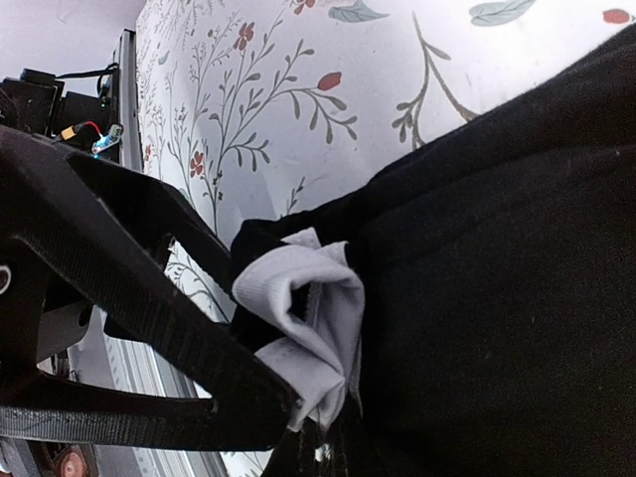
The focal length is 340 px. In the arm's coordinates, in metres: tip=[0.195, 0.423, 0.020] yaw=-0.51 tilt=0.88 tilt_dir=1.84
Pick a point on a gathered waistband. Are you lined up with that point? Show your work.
Gathered waistband: pixel (309, 309)
Where the gripper would land if it went straight down: (336, 403)
Error right in the picture ≈ 0.008 m (measured in the arm's xy plane; from this camera angle, the point appears left of the landing spot)
Error up in the picture ≈ 0.032 m
Picture right, in the arm's axes = (cos(yaw), sin(yaw)) = (cos(-0.51), sin(-0.51)) = (0.873, -0.488)
Picture up, in the arm's axes = (-sin(yaw), cos(yaw)) = (0.488, 0.873)
Move = error right × picture right + error up × picture up = 0.008 × (0.873, -0.488) + 0.032 × (0.488, 0.873) = (0.023, 0.024) m
Goal = tip + move = (0.195, 0.423) + (0.023, 0.024) = (0.218, 0.447) m
Length of the move = √(0.023² + 0.024²) = 0.033 m
Lined up (within 0.02 m)? 0.033 ≥ 0.02, so no
